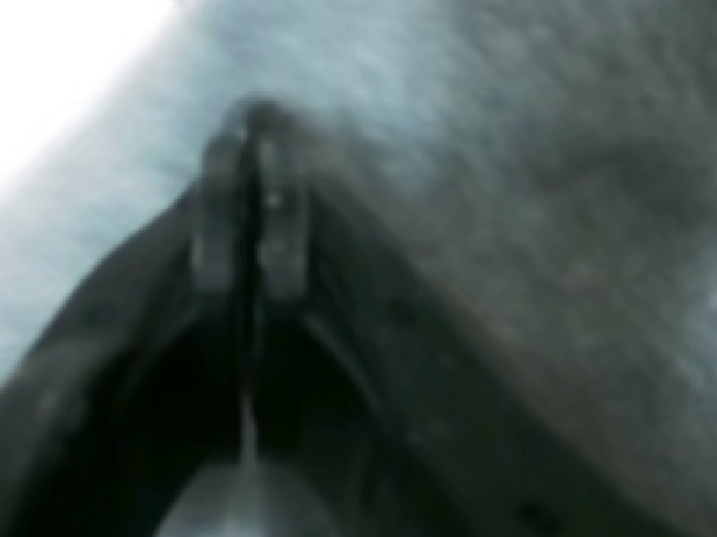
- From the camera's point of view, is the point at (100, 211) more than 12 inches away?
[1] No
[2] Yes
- 1
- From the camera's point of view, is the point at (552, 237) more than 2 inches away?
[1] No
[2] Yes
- 2
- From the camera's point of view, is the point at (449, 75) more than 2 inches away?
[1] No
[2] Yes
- 2
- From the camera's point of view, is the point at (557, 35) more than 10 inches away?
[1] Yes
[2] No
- 2
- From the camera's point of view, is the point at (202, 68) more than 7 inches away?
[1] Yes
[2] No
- 2
